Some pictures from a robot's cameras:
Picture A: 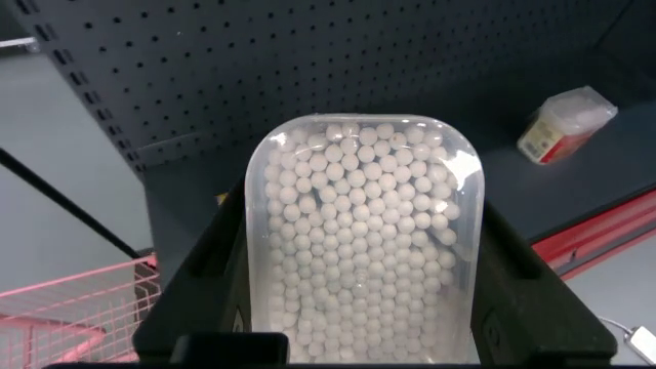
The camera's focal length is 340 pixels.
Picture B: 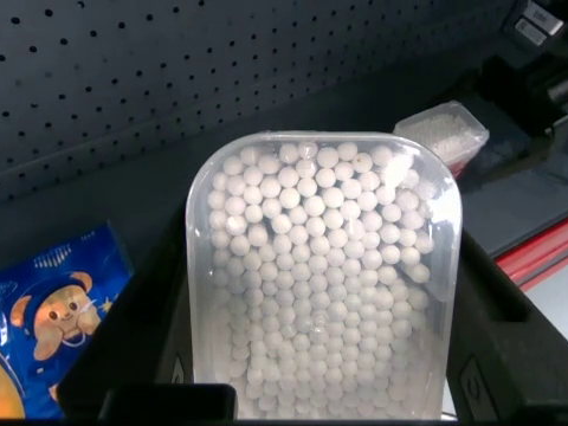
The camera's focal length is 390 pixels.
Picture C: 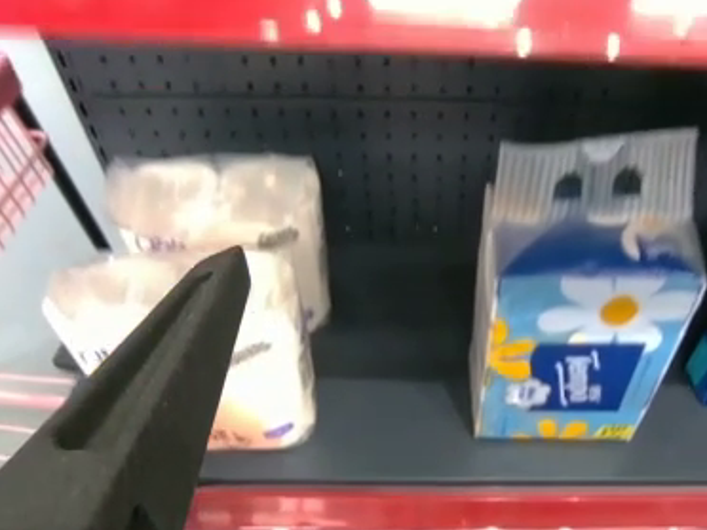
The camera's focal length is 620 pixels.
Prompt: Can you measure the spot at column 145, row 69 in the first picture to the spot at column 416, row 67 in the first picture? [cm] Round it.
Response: Approximately 38 cm.

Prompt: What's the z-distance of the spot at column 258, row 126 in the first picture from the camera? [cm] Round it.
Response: Approximately 48 cm.

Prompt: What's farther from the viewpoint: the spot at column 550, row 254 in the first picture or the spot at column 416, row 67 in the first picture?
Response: The spot at column 416, row 67 in the first picture.

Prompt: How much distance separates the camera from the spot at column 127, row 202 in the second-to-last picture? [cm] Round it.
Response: Approximately 41 cm.

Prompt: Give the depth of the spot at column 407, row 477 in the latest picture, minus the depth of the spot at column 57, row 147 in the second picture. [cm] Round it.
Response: 9 cm.

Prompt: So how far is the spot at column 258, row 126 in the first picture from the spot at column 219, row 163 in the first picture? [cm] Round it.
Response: Approximately 8 cm.

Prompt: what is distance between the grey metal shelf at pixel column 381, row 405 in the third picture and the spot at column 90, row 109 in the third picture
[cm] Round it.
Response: Approximately 38 cm.

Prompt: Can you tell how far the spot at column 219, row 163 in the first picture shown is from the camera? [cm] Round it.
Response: Approximately 47 cm.

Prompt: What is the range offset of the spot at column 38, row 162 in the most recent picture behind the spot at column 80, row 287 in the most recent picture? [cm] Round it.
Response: Approximately 17 cm.

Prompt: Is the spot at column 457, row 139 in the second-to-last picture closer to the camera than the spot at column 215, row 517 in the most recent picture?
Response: Yep.

